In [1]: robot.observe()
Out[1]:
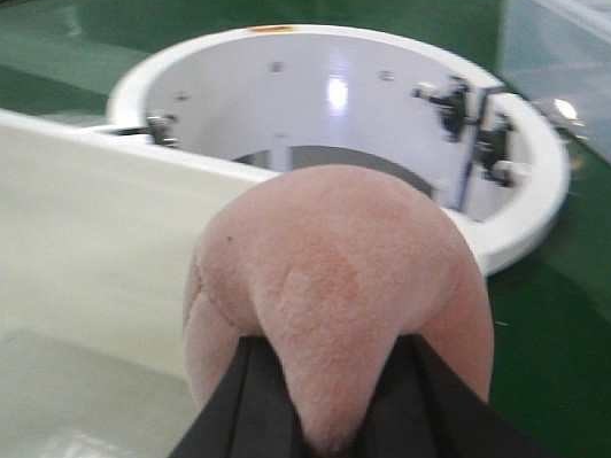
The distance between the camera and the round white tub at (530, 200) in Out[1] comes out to 63.6 cm.
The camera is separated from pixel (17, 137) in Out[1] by 38.1 cm.
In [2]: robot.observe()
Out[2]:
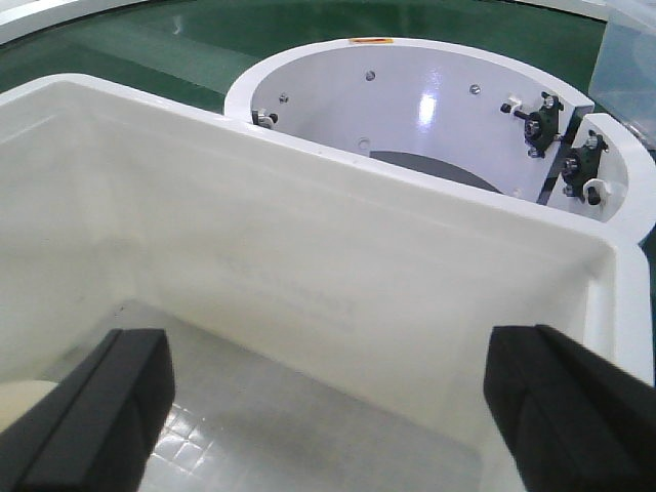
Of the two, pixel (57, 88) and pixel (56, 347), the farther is pixel (56, 347).
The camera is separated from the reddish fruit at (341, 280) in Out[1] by 9.9 cm.
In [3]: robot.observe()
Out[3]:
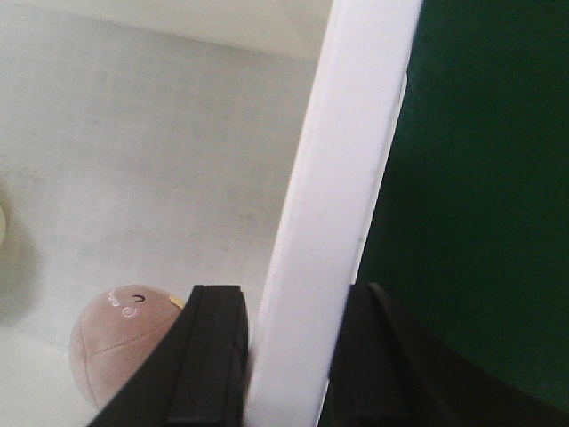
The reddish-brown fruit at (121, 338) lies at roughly 28.9 cm from the camera.
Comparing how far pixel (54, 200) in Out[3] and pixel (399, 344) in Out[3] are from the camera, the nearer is pixel (399, 344) in Out[3].
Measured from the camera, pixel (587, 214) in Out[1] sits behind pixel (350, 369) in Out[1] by 58.7 cm.
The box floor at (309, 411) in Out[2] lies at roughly 40.4 cm from the camera.
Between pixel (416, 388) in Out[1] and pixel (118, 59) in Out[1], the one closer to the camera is pixel (416, 388) in Out[1].
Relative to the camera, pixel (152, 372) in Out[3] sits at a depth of 8.0 cm.
